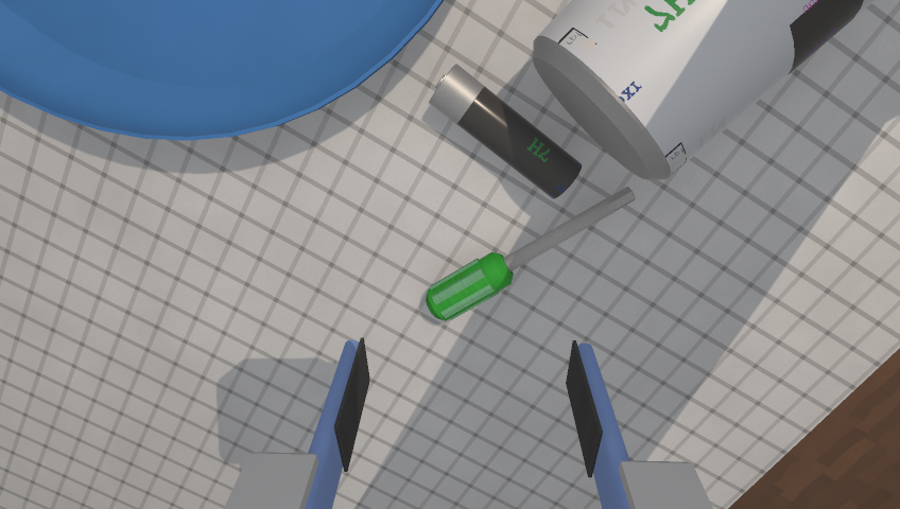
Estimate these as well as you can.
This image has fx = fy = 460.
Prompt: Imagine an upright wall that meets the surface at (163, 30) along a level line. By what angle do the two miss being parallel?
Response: Approx. 90 deg.

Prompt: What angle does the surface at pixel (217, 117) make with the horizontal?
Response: Approx. 42 deg.

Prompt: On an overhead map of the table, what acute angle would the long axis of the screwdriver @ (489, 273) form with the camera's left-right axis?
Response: Approx. 33 deg.

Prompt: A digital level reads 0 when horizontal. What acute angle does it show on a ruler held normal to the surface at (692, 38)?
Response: Approx. 85 deg.

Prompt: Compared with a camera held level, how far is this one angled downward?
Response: Approx. 71 deg.

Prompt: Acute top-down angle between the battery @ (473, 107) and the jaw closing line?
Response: Approx. 37 deg.

